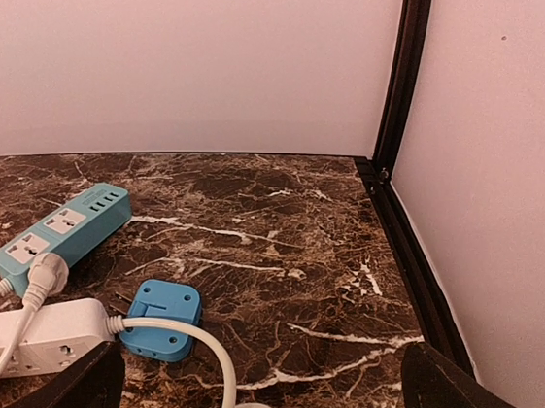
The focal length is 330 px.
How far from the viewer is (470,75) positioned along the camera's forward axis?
0.292 meters

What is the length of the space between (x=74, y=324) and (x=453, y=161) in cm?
39.2

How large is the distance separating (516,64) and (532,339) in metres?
0.230

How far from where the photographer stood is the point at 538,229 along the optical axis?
0.679 feet

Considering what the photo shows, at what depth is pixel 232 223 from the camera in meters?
0.351

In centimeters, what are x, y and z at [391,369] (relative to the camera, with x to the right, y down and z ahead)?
(9.3, 12.9, 22.7)

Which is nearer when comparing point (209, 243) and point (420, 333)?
point (420, 333)

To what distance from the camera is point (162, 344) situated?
0.219 m

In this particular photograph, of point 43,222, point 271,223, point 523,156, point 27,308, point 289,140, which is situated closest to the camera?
point 27,308

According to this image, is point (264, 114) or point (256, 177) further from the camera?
point (264, 114)

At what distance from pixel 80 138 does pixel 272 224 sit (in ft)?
1.159

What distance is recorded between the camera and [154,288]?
25.9cm

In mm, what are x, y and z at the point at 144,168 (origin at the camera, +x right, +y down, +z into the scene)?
(-173, -48, 425)

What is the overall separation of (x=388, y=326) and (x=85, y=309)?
0.778 feet

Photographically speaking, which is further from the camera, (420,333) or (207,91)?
(207,91)

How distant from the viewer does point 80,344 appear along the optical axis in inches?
7.30

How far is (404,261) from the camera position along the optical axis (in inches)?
13.70

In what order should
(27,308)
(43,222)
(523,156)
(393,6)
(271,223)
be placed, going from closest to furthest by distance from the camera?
(27,308), (523,156), (43,222), (271,223), (393,6)

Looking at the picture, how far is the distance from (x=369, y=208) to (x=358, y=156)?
0.503 feet

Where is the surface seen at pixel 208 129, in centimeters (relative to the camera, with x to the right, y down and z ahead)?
(-9.5, -11.0, 47.9)

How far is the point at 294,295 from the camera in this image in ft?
0.926

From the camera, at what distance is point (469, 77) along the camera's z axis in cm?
29.4

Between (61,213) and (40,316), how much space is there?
0.131m
